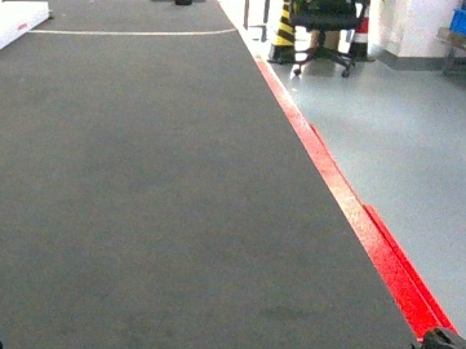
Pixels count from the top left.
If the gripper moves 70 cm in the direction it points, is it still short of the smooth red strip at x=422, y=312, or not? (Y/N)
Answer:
N
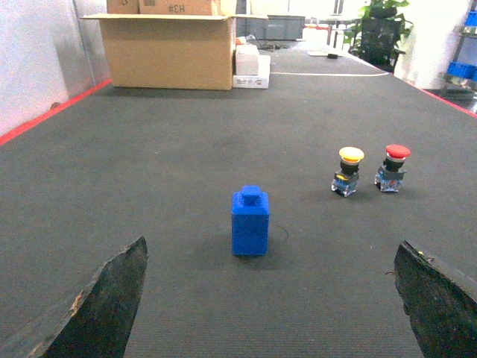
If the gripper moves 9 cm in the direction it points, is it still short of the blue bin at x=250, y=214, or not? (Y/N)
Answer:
Y
